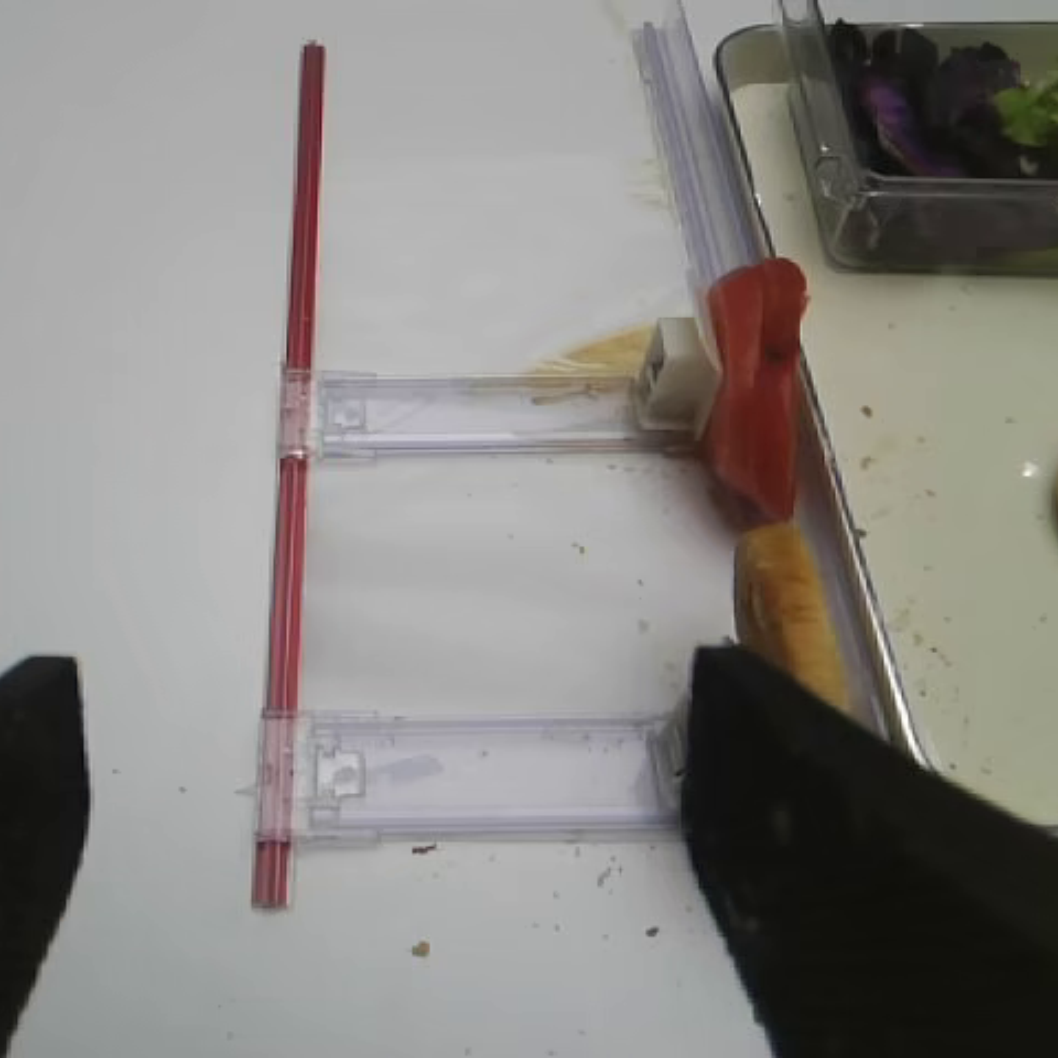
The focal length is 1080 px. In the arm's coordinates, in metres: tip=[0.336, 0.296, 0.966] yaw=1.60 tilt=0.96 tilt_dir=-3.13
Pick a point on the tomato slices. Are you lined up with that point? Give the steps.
Tomato slices: pixel (754, 389)
Spot straight below the gripper: (360, 1008)
Offset right in the picture ≈ 0.124 m
Offset up in the picture ≈ 0.168 m
Picture right, in the arm's axes = (cos(yaw), sin(yaw)) = (cos(1.60), sin(1.60)) = (-0.029, 1.000)
Picture up, in the arm's axes = (-sin(yaw), cos(yaw)) = (-1.000, -0.029)
Move = offset right × picture right + offset up × picture up = 0.124 × (-0.029, 1.000) + 0.168 × (-1.000, -0.029) = (-0.172, 0.119) m
New position = tip + move = (0.336, 0.296) + (-0.172, 0.119) = (0.164, 0.415) m
Length of the move = √((-0.172)² + 0.119²) = 0.209 m
Lined up (within 0.02 m)? 0.209 ≥ 0.02, so no
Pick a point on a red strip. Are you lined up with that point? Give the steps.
Red strip: pixel (292, 486)
Spot straight below the gripper: (360, 1008)
Offset right in the picture ≈ -0.025 m
Offset up in the picture ≈ 0.171 m
Picture right, in the arm's axes = (cos(yaw), sin(yaw)) = (cos(1.60), sin(1.60)) = (-0.029, 1.000)
Picture up, in the arm's axes = (-sin(yaw), cos(yaw)) = (-1.000, -0.029)
Move = offset right × picture right + offset up × picture up = -0.025 × (-0.029, 1.000) + 0.171 × (-1.000, -0.029) = (-0.170, -0.030) m
New position = tip + move = (0.336, 0.296) + (-0.170, -0.030) = (0.166, 0.266) m
Length of the move = √((-0.170)² + (-0.030)²) = 0.173 m
Lined up (within 0.02 m)? 0.173 ≥ 0.02, so no
